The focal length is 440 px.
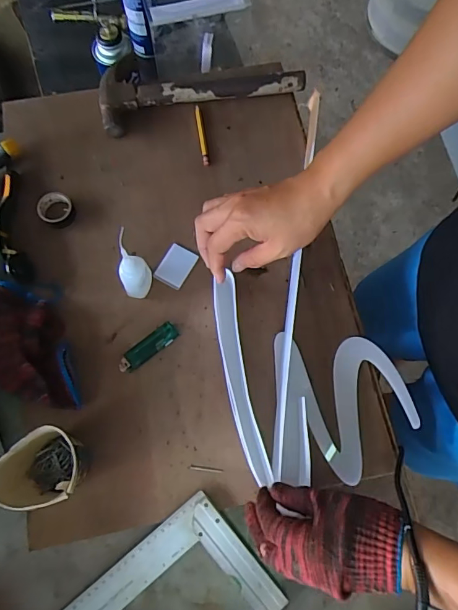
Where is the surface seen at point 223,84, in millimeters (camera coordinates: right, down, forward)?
(-8, -317, 627)

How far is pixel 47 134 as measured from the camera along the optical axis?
61.9 cm

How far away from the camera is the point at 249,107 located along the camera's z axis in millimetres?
641

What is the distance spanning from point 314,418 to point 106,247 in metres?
0.34

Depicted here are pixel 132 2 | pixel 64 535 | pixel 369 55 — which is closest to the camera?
pixel 64 535

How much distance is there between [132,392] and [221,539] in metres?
0.19

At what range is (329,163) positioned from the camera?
411mm

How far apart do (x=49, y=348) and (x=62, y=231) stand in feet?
0.55

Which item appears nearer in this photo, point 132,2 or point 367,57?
point 132,2

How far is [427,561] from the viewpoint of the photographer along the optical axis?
0.35m

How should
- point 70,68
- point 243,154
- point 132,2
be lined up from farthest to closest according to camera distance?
point 70,68 > point 132,2 > point 243,154

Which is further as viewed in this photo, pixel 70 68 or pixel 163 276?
pixel 70 68

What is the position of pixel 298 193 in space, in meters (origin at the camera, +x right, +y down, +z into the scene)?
(0.068, -0.108, 0.424)

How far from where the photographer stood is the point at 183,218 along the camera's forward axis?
59.0 centimetres

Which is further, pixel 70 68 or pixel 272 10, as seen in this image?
pixel 272 10

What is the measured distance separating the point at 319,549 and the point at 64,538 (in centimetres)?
28.3

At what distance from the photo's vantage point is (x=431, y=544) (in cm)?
36.3

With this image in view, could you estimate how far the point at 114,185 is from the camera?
602 mm

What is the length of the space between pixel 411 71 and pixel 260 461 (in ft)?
1.30

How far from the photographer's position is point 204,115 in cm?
63.2

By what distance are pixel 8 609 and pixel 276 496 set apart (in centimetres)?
32.8

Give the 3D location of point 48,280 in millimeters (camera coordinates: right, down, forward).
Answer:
(-232, -31, 562)

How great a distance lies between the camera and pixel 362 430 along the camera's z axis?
1.700ft
